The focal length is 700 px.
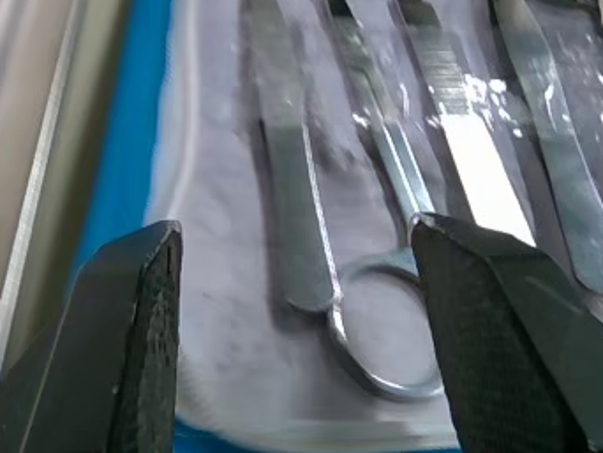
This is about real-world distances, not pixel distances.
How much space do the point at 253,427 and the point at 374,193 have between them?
53 millimetres

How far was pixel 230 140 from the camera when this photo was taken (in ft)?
0.47

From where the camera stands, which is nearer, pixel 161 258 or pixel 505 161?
pixel 161 258

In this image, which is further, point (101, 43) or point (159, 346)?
point (101, 43)

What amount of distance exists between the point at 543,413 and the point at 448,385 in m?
0.03

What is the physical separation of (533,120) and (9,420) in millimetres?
128

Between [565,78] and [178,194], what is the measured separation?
94mm

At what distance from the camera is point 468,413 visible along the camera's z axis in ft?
0.28

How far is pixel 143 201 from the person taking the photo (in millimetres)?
135

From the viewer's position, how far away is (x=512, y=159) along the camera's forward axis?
0.484 feet

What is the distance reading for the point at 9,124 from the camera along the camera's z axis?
0.12 meters

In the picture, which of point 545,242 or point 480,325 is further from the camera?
point 545,242

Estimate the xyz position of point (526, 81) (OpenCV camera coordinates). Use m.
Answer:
(0.051, -0.033, 0.162)

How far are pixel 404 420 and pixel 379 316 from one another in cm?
1.8

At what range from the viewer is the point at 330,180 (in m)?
0.14

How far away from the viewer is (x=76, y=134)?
15.3 centimetres

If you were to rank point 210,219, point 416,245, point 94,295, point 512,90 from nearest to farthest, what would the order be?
point 94,295 < point 416,245 < point 210,219 < point 512,90

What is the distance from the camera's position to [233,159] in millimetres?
141

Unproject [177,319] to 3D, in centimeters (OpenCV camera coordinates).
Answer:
(-1.6, 1.2, 9.1)

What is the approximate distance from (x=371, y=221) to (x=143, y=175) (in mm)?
46

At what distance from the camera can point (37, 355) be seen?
0.07 meters

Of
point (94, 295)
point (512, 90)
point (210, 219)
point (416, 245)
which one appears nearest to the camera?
point (94, 295)

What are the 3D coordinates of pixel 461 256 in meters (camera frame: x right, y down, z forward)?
(0.019, 0.003, 0.086)
